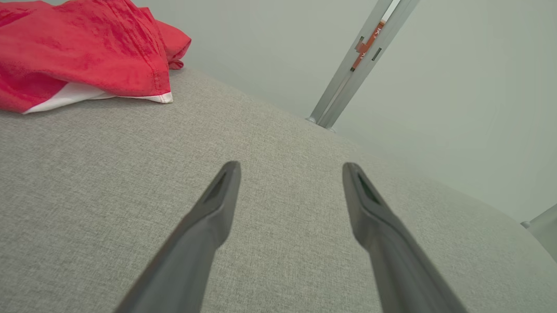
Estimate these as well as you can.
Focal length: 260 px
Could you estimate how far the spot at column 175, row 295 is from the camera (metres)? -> I'd estimate 0.059m.
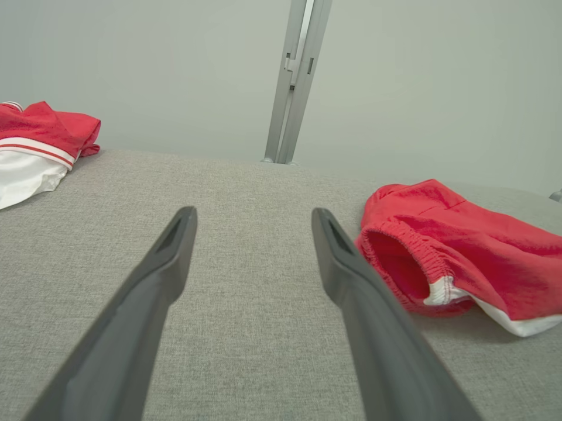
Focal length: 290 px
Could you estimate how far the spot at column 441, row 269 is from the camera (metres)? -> I'd estimate 0.203m.
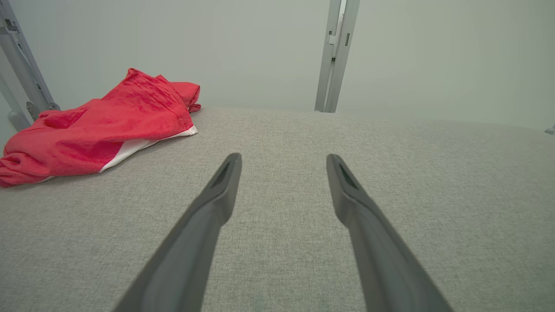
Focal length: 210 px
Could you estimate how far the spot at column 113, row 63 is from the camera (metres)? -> I'd estimate 0.688m.
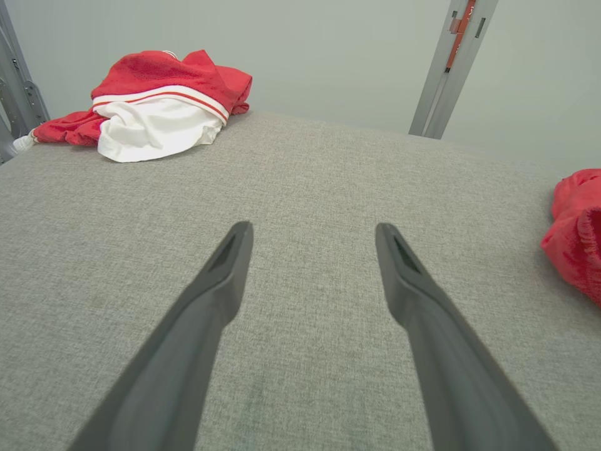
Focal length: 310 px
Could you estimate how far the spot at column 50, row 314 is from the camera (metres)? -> I'd estimate 0.176m.
